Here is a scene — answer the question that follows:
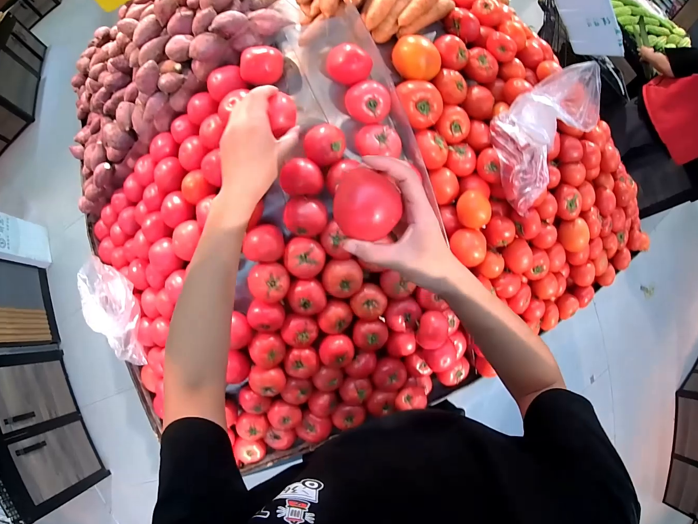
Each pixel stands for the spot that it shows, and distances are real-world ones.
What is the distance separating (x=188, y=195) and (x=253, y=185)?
0.209m

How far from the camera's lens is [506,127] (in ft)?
1.528

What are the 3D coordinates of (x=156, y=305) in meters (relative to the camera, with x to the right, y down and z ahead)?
(-0.393, 0.086, 0.571)

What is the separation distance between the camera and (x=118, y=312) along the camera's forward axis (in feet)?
1.657

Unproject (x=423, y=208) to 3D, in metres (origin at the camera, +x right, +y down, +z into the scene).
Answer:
(0.074, -0.053, 0.309)

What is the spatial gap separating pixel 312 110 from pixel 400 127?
0.467 ft

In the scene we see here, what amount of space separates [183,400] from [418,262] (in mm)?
299

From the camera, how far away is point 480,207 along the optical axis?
1.649ft

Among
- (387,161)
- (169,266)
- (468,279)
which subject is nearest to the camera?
(387,161)

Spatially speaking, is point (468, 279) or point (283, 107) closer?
point (468, 279)

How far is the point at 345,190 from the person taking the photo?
303 millimetres

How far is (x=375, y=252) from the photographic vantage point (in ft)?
1.035

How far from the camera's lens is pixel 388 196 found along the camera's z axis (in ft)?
1.006

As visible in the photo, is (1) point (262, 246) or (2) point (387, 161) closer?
(2) point (387, 161)

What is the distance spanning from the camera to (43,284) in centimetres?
134.6

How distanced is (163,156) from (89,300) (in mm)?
371

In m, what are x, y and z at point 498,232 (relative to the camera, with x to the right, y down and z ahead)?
(0.267, -0.056, 0.529)

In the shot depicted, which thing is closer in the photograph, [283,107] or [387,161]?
[387,161]

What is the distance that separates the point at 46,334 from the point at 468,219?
7.180 ft

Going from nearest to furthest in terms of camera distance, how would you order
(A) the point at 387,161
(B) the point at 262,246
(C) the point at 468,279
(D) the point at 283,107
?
1. (A) the point at 387,161
2. (C) the point at 468,279
3. (D) the point at 283,107
4. (B) the point at 262,246

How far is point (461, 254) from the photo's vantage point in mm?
514

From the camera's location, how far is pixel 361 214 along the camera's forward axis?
1.008 feet

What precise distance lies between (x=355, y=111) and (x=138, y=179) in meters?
0.463
